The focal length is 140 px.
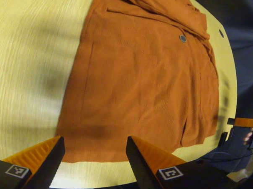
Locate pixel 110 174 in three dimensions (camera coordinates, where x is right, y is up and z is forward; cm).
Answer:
(-2.1, -16.7, 20.3)

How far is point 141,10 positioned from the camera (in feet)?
0.772

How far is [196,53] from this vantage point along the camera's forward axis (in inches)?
12.79

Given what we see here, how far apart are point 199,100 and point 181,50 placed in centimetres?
14.9

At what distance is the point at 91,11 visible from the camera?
0.609ft

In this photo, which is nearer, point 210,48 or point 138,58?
point 138,58

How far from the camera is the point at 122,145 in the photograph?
0.208m

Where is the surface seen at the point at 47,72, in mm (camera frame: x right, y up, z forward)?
(-111, 35, 161)

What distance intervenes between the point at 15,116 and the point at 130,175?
0.241 m

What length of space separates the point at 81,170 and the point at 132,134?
4.39 inches

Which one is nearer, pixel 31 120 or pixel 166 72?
pixel 31 120

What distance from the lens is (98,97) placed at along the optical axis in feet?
0.623

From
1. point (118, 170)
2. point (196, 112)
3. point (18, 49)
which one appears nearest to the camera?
point (18, 49)

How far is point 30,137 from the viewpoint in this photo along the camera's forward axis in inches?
5.80

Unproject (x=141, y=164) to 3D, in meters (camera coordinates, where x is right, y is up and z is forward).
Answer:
(0.015, -0.066, 0.098)

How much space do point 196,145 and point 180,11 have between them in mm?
440

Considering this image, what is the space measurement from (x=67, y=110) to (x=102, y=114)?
5.0 centimetres

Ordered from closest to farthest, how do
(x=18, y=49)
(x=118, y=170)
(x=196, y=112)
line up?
1. (x=18, y=49)
2. (x=118, y=170)
3. (x=196, y=112)

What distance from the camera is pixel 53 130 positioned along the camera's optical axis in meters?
0.164

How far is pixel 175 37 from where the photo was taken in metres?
0.278

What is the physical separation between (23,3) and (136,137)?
316 mm

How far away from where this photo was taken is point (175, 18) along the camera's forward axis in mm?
273

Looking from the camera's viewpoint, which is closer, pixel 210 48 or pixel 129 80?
pixel 129 80
